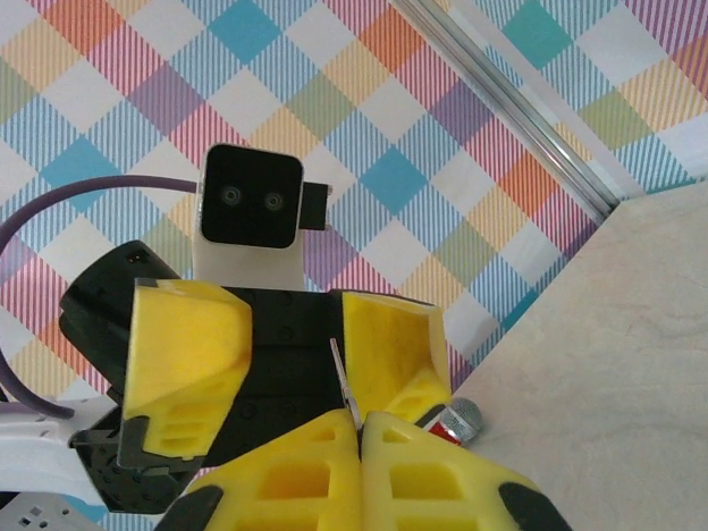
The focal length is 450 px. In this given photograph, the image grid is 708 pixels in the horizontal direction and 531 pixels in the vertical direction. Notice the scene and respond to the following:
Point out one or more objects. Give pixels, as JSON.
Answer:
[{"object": "key", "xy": [344, 382]}]

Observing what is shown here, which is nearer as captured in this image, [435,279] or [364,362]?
[364,362]

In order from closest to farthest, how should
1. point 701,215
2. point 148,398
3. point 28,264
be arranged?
1. point 148,398
2. point 701,215
3. point 28,264

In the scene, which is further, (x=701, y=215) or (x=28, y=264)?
(x=28, y=264)

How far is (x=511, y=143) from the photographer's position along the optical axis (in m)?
0.792

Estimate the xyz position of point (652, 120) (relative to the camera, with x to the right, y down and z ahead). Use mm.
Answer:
(415, -201, 615)

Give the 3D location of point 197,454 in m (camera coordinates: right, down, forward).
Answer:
(-0.049, 0.059, 0.138)

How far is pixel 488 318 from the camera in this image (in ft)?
2.522

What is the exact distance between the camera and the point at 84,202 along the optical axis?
683 millimetres

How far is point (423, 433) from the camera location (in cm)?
7.9

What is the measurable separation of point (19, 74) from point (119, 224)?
27.3 cm

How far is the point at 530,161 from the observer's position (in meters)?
0.796

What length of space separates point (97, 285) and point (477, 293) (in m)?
0.640

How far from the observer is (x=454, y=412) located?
53.3 cm

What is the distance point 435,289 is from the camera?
75.7 cm

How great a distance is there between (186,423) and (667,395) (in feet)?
1.350

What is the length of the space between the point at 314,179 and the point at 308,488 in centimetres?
69.0

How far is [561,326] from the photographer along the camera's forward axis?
589 millimetres
